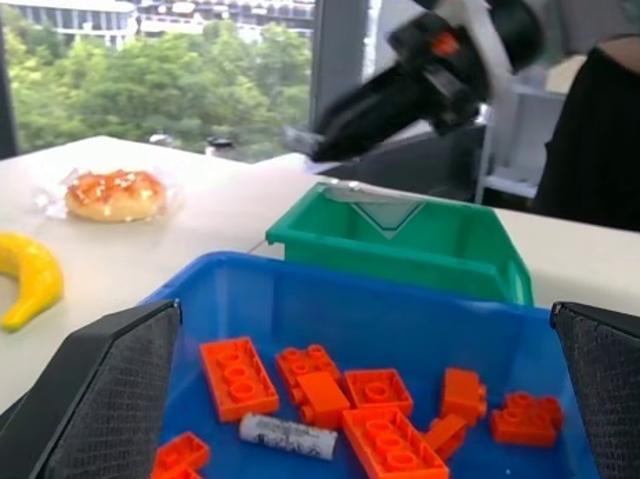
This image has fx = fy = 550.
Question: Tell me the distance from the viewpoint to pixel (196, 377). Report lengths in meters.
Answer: That's 0.300 meters.

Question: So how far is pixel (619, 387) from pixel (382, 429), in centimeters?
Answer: Around 19.7 centimeters, point to point.

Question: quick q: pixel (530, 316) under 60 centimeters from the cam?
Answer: yes

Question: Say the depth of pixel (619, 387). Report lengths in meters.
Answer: The camera is 0.077 meters from pixel (619, 387).

